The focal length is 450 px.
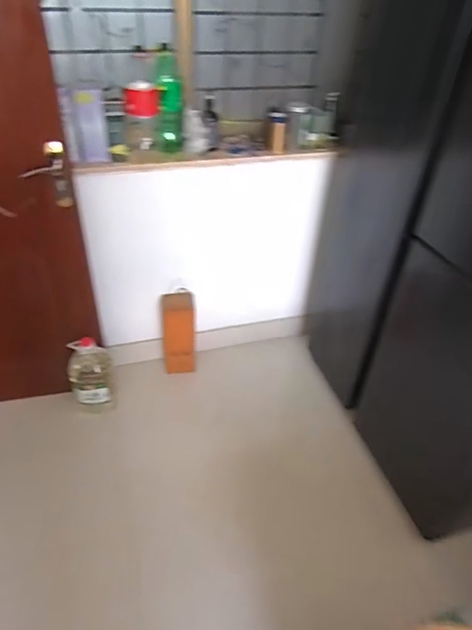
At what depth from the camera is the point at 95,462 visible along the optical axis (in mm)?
1923

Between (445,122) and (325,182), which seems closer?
(445,122)

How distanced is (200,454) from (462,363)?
1.260 metres

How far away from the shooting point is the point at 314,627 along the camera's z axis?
62.91 inches

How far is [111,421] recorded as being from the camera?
1.992 m

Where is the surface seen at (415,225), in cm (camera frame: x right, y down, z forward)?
(50.2, -25.1, 125.2)

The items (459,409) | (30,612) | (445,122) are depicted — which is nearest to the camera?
(445,122)

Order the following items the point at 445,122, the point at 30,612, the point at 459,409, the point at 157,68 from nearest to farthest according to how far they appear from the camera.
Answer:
1. the point at 445,122
2. the point at 459,409
3. the point at 157,68
4. the point at 30,612

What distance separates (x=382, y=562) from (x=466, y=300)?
997mm

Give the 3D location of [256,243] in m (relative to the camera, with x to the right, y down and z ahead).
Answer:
(0.090, -0.313, 1.956)

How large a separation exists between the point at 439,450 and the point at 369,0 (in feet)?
5.448

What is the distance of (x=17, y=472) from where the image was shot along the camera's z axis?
176.7 cm

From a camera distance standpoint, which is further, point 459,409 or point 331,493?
point 331,493

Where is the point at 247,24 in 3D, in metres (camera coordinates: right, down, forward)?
(0.036, -0.950, 1.467)

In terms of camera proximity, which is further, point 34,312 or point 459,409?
point 34,312

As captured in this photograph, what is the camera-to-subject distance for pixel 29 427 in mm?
1840

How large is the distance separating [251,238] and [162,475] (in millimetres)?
1125

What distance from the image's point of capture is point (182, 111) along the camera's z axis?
150.2cm

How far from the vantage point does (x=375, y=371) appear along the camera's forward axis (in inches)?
60.49

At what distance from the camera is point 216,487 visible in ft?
6.550

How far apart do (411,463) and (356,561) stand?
0.459 metres

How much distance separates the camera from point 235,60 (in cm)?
151.7

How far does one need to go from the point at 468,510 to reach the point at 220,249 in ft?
4.339
